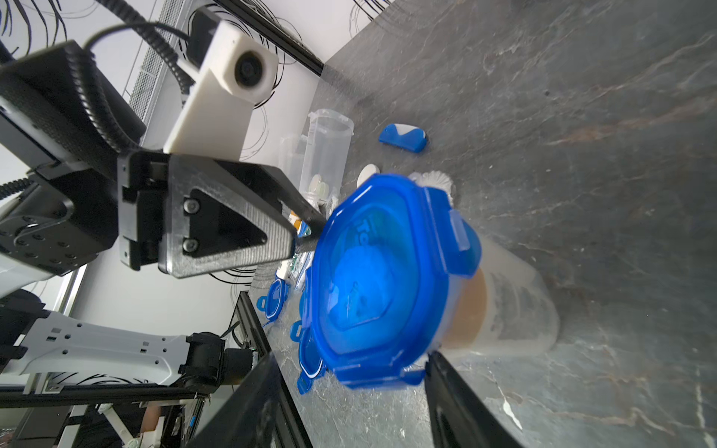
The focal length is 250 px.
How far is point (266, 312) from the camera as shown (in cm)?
55.6

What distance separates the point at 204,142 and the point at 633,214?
0.27 meters

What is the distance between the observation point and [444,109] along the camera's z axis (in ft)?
1.00

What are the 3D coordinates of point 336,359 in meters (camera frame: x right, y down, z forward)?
(-0.006, 0.054, 0.106)

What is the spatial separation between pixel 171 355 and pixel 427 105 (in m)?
0.55

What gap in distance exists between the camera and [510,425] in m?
0.17

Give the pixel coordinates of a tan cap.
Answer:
(470, 307)

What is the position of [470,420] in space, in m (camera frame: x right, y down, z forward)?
(0.030, 0.046, 0.062)

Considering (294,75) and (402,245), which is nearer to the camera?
(402,245)

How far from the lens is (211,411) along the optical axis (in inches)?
27.59

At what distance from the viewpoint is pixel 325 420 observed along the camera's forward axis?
1.044ft

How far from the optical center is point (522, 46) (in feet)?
0.80

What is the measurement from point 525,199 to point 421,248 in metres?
0.16

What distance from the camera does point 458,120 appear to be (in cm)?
28.3

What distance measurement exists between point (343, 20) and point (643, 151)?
27.20 inches

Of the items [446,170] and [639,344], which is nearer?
[639,344]

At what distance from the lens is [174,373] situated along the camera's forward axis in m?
0.42

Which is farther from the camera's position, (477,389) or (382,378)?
(477,389)
